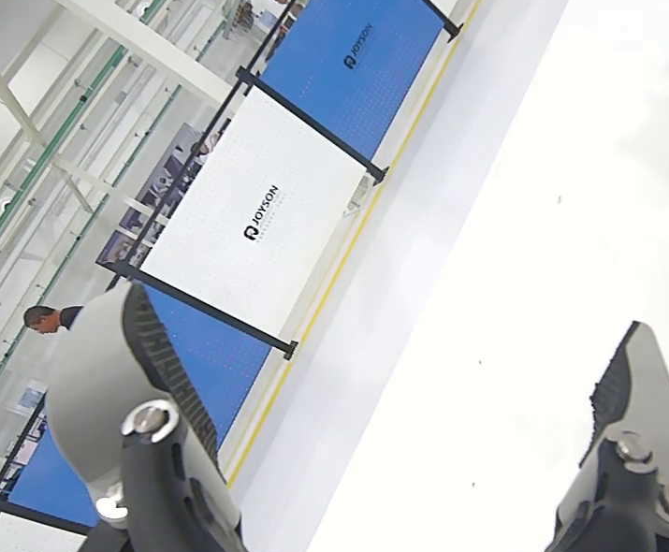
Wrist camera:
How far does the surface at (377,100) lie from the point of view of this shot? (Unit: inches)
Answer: 125.0 inches
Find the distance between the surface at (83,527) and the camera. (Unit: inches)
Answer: 93.4 inches
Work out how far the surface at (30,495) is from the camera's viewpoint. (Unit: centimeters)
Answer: 231.1 centimeters
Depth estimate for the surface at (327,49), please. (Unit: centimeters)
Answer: 307.8 centimeters
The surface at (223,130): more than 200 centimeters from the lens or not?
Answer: yes
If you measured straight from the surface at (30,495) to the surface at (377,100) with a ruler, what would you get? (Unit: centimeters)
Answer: 310.6 centimeters
